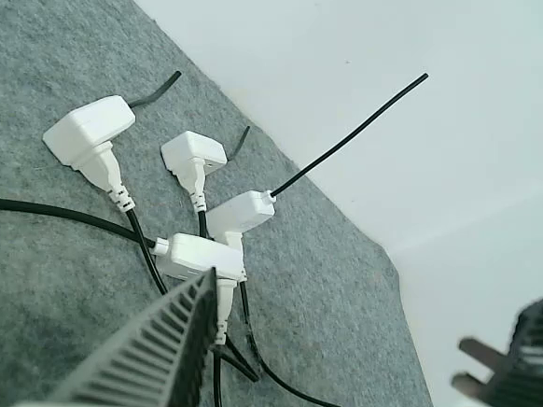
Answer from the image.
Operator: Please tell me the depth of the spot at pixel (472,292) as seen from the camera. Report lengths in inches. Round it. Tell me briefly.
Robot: Its depth is about 25 in.
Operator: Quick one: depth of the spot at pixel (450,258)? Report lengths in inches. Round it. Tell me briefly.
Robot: Somewhere near 27 in.
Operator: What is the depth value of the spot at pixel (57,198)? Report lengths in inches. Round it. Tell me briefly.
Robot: Maybe 8 in.
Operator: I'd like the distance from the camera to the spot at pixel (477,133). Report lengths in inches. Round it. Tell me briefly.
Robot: The camera is 22 in from the spot at pixel (477,133).
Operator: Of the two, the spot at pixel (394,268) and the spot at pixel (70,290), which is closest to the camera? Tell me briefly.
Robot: That would be the spot at pixel (70,290).
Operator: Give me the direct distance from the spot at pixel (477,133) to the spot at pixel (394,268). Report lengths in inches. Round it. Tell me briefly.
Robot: Looks like 10 in.
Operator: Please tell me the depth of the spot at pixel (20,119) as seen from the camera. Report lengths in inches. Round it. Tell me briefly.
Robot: About 9 in from the camera.
